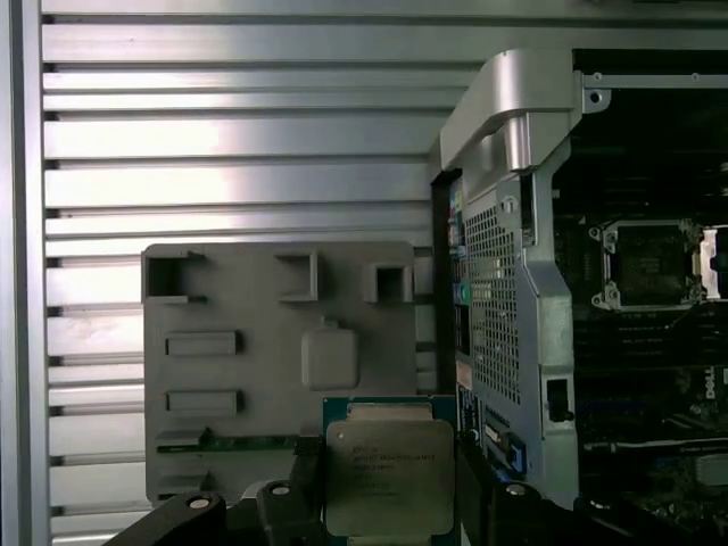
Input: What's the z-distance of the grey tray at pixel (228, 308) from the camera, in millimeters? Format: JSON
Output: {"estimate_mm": 363}
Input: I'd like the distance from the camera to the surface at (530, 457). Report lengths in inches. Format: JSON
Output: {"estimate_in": 9}
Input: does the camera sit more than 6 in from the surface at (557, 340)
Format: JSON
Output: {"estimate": true}
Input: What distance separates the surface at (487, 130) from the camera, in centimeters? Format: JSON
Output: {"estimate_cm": 24}
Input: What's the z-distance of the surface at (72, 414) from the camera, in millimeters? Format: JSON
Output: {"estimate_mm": 361}
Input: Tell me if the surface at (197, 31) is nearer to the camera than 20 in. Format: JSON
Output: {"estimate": true}
